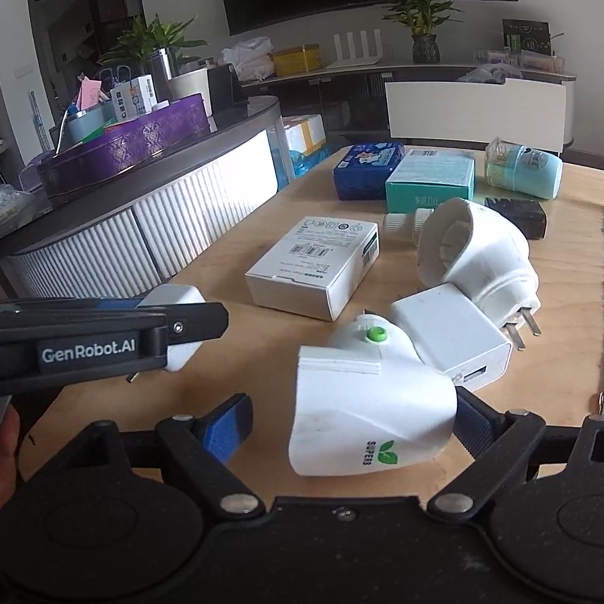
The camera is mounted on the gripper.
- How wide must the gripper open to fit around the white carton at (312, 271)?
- The physical width of the white carton at (312, 271) comes out to 6.1 centimetres.
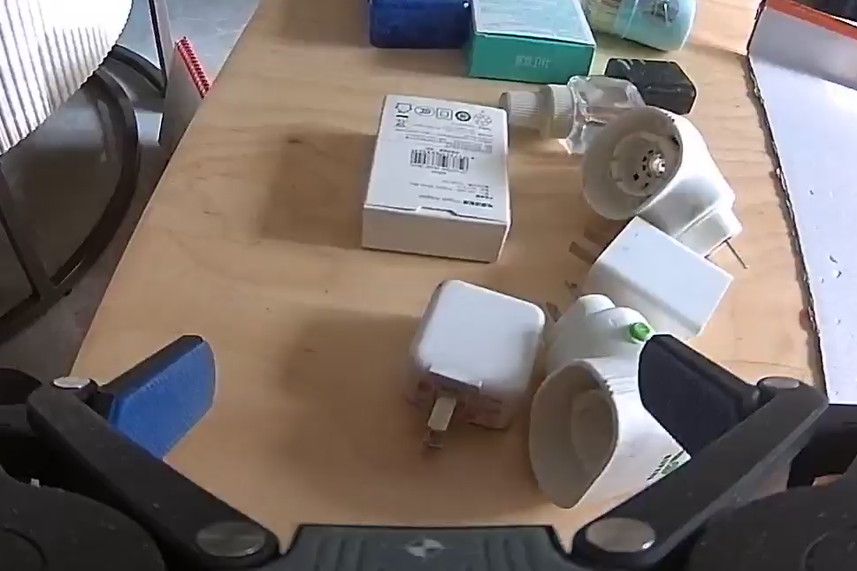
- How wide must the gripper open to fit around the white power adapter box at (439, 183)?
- The physical width of the white power adapter box at (439, 183) comes out to 5.5 centimetres.
